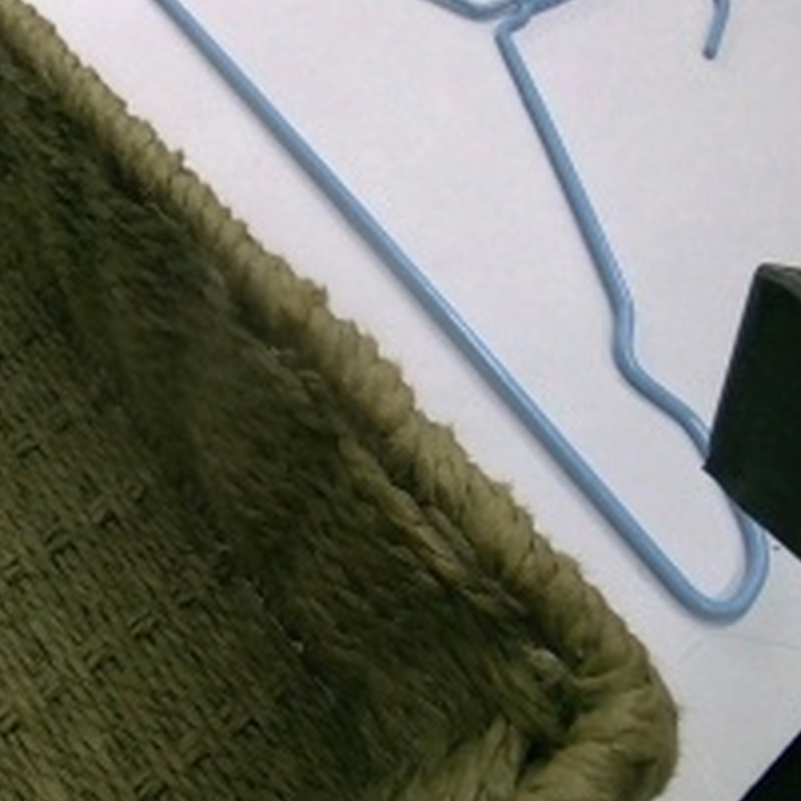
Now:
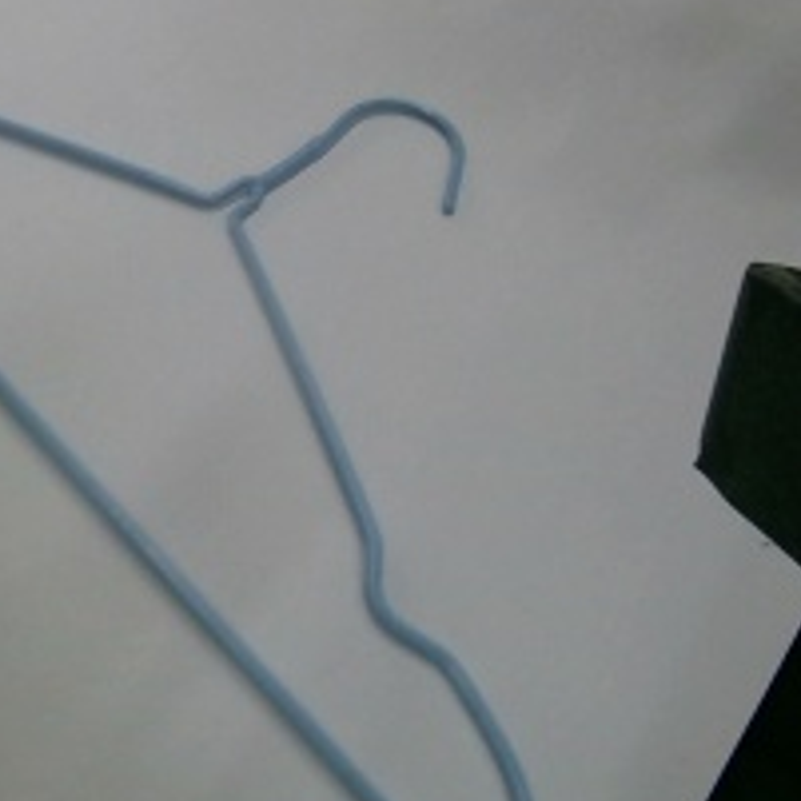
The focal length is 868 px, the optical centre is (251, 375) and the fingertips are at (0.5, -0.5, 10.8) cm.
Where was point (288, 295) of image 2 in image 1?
[551, 101]
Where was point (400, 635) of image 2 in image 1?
[646, 391]
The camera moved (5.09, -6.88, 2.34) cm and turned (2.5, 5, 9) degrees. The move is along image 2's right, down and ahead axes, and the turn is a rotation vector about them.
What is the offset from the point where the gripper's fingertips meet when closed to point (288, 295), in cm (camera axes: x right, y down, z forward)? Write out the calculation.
Same point in image 1: (551, 101)
Lens distortion: small
Without the rotation = (551, 101) rotated by (-2.5, -5, -9) degrees = (424, 112)
Parallax in y = 112 − 295 = -183 px
Pixels from centre = 112 − 375 = -263 px
Depth = (focal length × move down − pixels from centre × move ahead) ÷ parallax = (868 × (-6.88) − (-263) × 2.34) ÷ (-183) = (-5971.84 − (-615.42)) ÷ (-183) = -5356.42 ÷ (-183) = 29.3 cm
Right of the camera = (x − centre x) × depth ÷ focal length = (288 − 251) × 29.3 ÷ 868 = 1.2 cm
Down from the camera = (y − centre y) × depth ÷ focal length = (295 − 375) × 29.3 ÷ 868 = -2.7 cm
From the fingertips = (right, down, depth) − fingertips = (1.2, -2.7, 29.3) − (0.5, -0.5, 10.8) = (0.7, -2.2, 18.5) cm
Between the fingers? no
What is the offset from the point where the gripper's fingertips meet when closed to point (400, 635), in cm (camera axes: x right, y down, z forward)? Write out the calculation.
Same point in image 1: (646, 391)
Lens distortion: small
Without the rotation = (646, 391) rotated by (-2.5, -5, -9) degrees = (559, 373)
Parallax in y = 373 − 635 = -262 px
Pixels from centre = 373 − 375 = -2 px
Depth = (focal length × move down − pixels from centre × move ahead) ÷ parallax = (868 × (-6.88) − (-2) × 2.34) ÷ (-262) = (-5971.84 − (-4.68)) ÷ (-262) = -5967.16 ÷ (-262) = 22.8 cm
Right of the camera = (x − centre x) × depth ÷ focal length = (400 − 251) × 22.8 ÷ 868 = 3.9 cm
Down from the camera = (y − centre y) × depth ÷ focal length = (635 − 375) × 22.8 ÷ 868 = 6.8 cm
From the fingertips = (right, down, depth) − fingertips = (3.9, 6.8, 22.8) − (0.5, -0.5, 10.8) = (3.4, 7.3, 12.0) cm
Between the fingers? no
